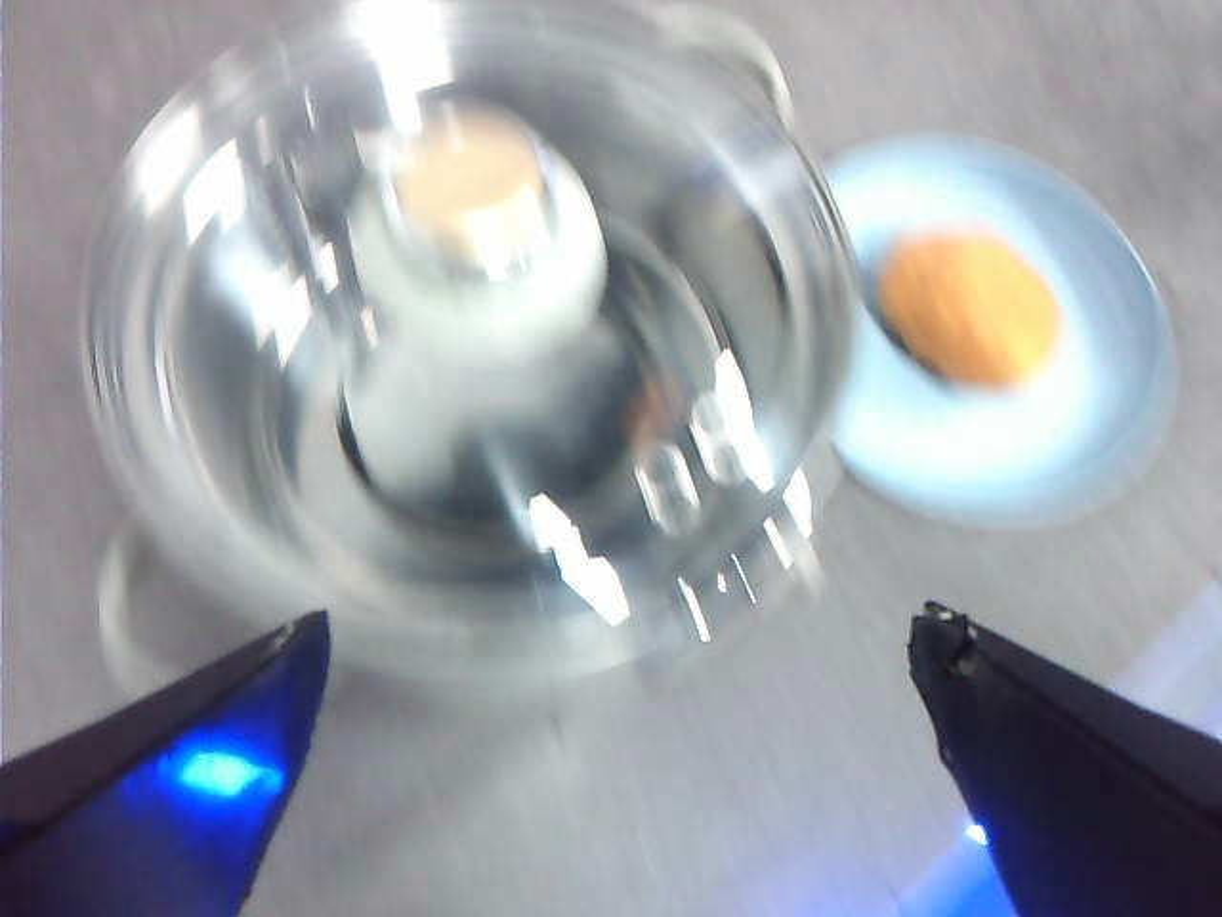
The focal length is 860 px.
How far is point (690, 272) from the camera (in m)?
0.358
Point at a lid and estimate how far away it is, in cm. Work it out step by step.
Location: (480, 325)
Edge pixels: (86, 347), (846, 347)
Size in the image = 846 − 86 = 760 px
Physical size ≈ 24.3 cm
Depth = focal length × physical size / size in the image = 860 × 24.3 / 760 = 27.5 cm
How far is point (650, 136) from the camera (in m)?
0.331
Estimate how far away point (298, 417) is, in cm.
34.5
